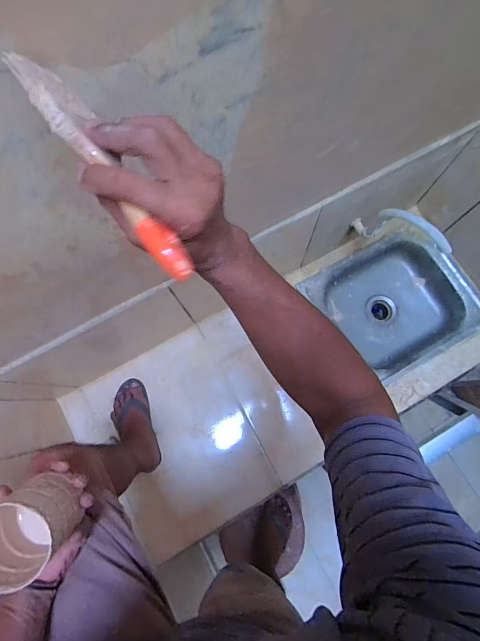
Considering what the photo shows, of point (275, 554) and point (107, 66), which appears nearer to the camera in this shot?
point (107, 66)

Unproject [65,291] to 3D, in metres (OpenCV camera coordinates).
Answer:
(-0.306, -0.053, 0.637)

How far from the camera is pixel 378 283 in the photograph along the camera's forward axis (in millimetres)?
1282

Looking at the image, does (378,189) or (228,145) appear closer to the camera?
(228,145)

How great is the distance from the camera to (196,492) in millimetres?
1082

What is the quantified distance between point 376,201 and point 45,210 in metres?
0.816

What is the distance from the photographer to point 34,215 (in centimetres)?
42.5

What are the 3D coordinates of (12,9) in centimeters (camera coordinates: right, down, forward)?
(-16.1, -22.1, 24.5)

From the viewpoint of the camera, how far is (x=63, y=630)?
483 millimetres

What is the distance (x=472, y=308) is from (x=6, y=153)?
4.159 feet

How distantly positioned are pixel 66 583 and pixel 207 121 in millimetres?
624

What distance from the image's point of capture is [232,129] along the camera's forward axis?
17.74 inches

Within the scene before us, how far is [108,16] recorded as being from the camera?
0.894ft

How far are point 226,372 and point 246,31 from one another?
2.996 feet

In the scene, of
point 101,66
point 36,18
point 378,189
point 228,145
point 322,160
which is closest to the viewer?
point 36,18

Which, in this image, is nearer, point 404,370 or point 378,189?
point 378,189

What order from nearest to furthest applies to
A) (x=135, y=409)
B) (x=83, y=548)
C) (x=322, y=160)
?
1. (x=83, y=548)
2. (x=322, y=160)
3. (x=135, y=409)

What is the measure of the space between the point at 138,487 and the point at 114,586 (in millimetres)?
551

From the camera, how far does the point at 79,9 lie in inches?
10.28

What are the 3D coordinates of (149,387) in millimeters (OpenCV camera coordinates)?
(-272, 198, 1115)

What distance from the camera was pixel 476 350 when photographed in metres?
1.102

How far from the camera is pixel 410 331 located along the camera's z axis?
4.042 feet

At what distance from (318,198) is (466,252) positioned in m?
0.772
